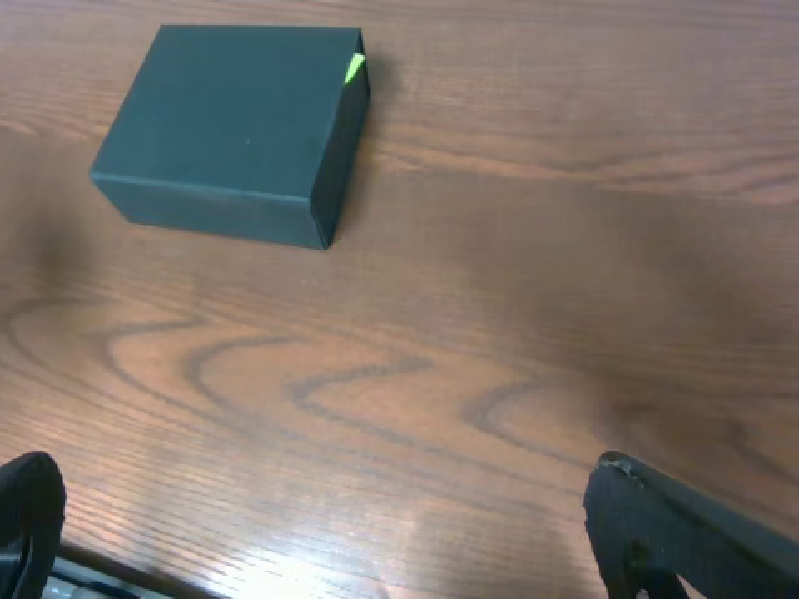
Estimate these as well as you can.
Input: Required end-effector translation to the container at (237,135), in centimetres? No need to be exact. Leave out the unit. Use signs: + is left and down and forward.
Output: 7, -1, 39
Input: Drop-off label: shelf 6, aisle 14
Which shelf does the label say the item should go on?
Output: Shelf 6
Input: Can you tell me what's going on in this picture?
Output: A dark, greenish-black box sits on a brown wood-grain surface, with black gripper fingers showing at the lower corners.
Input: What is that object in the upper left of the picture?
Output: A dark rectangular box
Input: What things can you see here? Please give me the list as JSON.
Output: ["dark box", "wood-grain surface", "black gripper fingers"]
